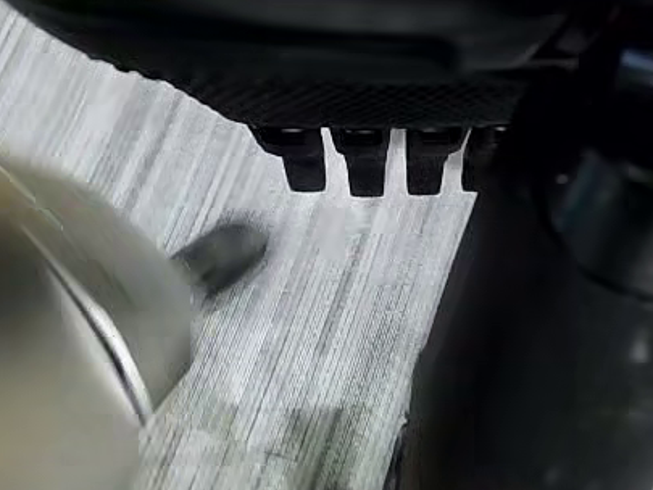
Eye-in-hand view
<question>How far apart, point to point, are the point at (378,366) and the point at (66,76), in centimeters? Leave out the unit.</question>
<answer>53.4</answer>
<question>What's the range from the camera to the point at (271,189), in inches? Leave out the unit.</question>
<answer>25.1</answer>
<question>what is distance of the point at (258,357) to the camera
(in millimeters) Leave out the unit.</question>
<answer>607</answer>
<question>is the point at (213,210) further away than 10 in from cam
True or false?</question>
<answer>true</answer>
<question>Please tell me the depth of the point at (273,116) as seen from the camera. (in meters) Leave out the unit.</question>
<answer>0.087</answer>
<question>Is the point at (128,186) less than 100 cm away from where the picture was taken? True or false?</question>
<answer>true</answer>
